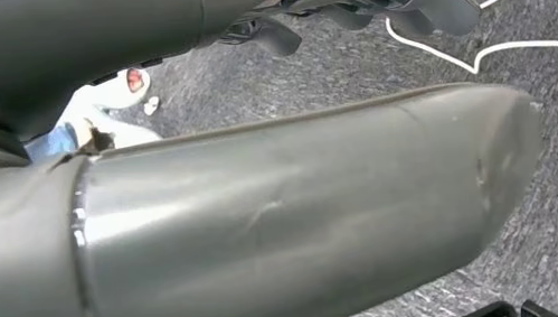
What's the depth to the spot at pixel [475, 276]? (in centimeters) 59.9 centimeters
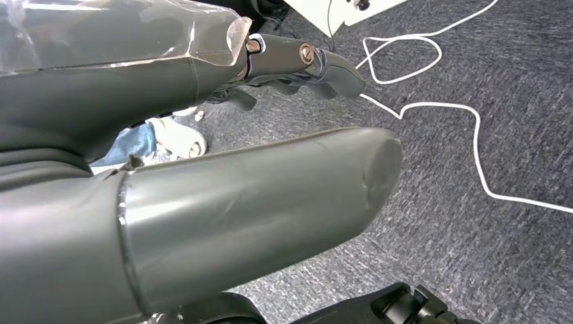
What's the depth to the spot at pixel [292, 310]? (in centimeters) 65.0 centimeters
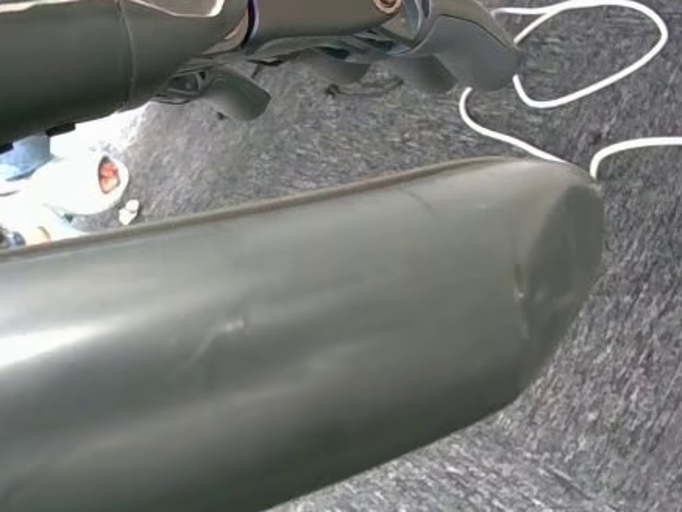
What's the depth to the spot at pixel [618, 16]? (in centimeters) 78.3 centimeters
